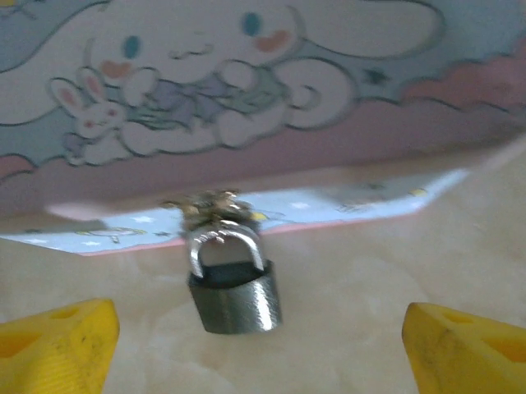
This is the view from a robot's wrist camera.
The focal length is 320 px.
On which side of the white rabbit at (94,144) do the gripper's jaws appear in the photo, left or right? Right.
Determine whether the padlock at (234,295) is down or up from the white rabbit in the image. Down.
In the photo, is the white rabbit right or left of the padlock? Left.
